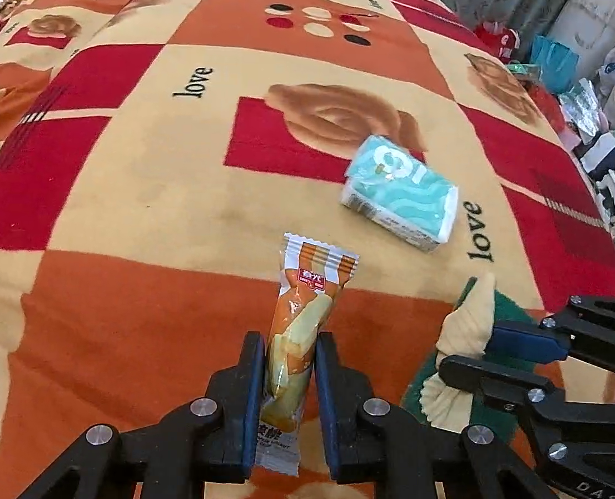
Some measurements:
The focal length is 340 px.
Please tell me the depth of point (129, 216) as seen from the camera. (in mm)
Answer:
190
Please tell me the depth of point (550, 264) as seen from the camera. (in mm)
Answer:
251
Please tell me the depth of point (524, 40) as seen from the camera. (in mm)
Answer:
1741
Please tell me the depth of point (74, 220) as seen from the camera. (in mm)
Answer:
180
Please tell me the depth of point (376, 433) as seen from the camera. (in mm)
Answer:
72
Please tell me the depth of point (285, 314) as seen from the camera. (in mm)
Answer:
116
